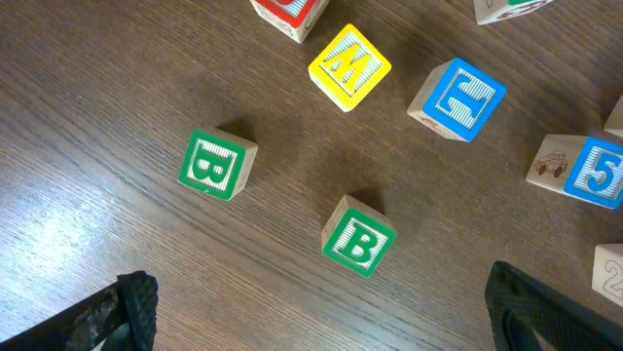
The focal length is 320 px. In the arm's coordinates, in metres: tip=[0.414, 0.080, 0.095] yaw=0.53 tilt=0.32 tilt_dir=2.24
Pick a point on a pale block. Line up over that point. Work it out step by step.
Pale block: at (608, 253)
Where the gripper would land: (317, 208)
Error right in the image: about 0.172 m
Error up in the image: about -0.022 m
Image right, in the arm's axes = (cos(yaw), sin(yaw)) = (cos(0.53), sin(0.53)) = (0.863, 0.506)
Image up, in the arm's axes = (-sin(yaw), cos(yaw)) = (-0.506, 0.863)
Move = error right * image right + error up * image up = 0.172 * (0.863, 0.506) + (-0.022) * (-0.506, 0.863) = (0.160, 0.068) m
Goal = tip + move = (0.414, 0.080) + (0.160, 0.068) = (0.574, 0.148) m
Length of the move = sqrt(0.160^2 + 0.068^2) = 0.174 m
Lined up before the move (within 0.02 m)? 0.174 >= 0.02, so no
